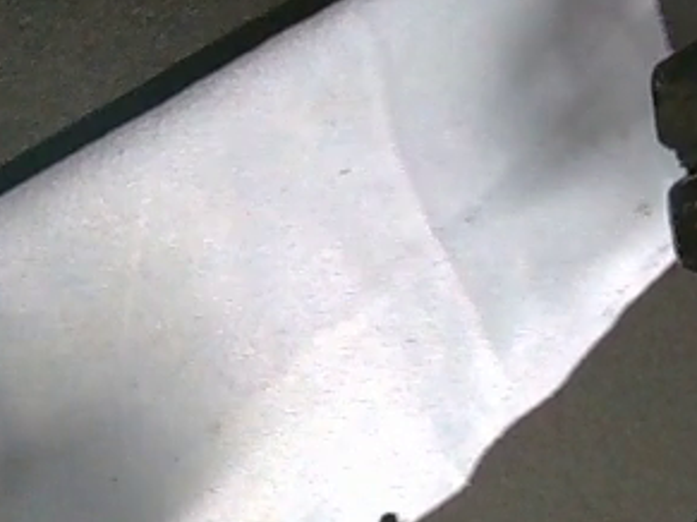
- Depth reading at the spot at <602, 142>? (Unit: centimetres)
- about 16 centimetres
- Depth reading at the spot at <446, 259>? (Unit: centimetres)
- about 14 centimetres
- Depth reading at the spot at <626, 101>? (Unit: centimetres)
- about 16 centimetres
